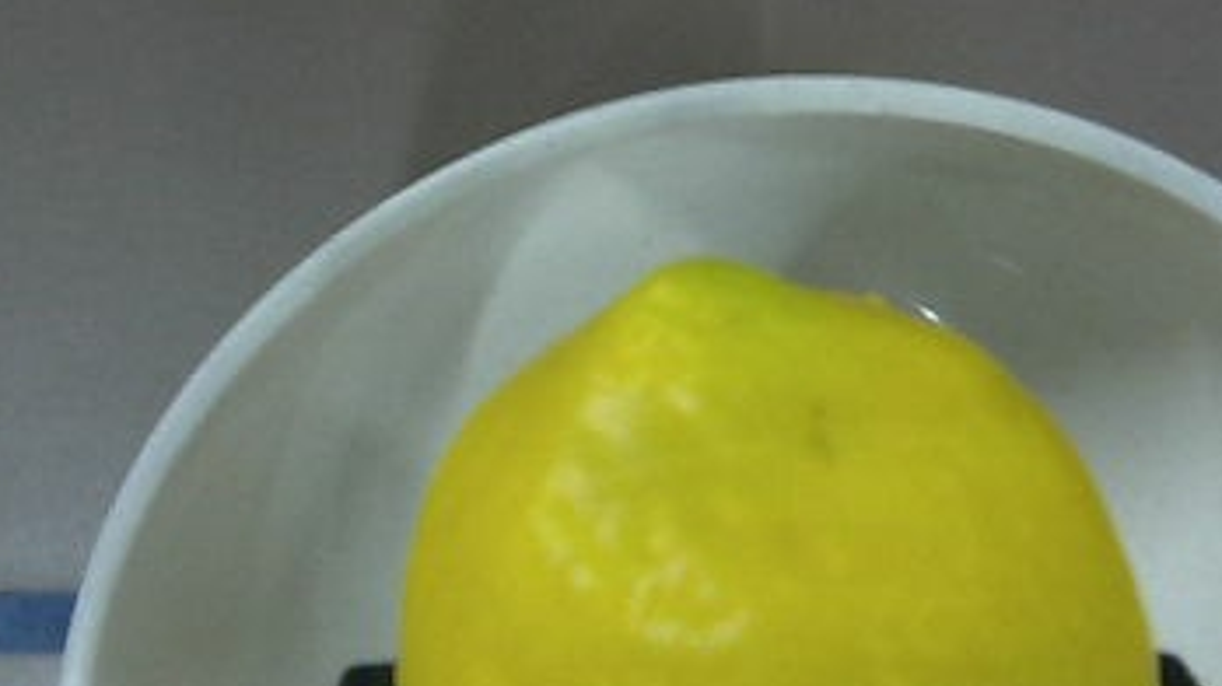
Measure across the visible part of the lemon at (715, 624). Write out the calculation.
Actual size ≈ 6.7 cm
Endpoints: (404, 624), (1146, 624)
Size in the image = 1146 − 404 = 742 px
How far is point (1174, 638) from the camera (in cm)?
22.5
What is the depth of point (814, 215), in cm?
21.8
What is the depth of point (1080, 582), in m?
0.14
